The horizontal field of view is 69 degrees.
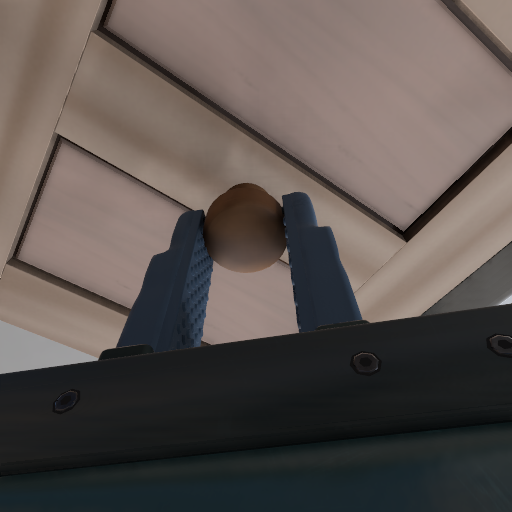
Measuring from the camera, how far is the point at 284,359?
0.062 metres

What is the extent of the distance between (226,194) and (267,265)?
0.031 m

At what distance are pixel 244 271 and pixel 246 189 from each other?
1.24 inches

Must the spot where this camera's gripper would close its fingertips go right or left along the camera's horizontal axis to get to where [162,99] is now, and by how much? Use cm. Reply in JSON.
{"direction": "left", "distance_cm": 3.5}

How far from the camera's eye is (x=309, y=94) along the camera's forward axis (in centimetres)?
15.7

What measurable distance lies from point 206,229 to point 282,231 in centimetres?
2.7

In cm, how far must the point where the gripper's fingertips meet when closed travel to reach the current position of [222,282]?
6.9

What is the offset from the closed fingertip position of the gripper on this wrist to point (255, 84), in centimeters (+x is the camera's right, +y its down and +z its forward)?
(0.3, -5.8, 0.3)

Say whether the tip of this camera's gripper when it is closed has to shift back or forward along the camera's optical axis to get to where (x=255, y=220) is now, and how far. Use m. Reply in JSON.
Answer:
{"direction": "back", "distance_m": 0.021}

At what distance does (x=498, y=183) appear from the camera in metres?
0.176

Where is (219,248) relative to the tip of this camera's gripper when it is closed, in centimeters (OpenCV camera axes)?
(-1.0, 1.1, -1.5)

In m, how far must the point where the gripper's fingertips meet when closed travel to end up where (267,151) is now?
0.037

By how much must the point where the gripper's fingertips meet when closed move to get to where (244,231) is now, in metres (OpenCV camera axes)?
(0.000, 0.005, -0.020)

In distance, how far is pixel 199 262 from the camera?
0.127 metres

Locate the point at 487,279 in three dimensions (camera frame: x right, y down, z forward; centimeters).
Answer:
(30.2, 3.1, 48.6)

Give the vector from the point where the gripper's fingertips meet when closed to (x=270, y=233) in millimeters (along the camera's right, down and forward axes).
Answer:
(9, 5, -18)

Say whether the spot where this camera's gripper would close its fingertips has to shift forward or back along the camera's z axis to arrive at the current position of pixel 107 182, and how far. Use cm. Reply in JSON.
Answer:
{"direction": "forward", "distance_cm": 2.6}

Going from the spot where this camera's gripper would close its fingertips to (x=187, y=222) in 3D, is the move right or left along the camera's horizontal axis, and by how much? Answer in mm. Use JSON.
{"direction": "left", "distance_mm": 22}

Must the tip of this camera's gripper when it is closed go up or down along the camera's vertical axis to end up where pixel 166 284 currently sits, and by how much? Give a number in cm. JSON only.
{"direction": "down", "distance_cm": 2.2}

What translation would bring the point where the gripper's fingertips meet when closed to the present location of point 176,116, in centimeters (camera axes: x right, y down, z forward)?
(-3.0, -4.6, 0.6)
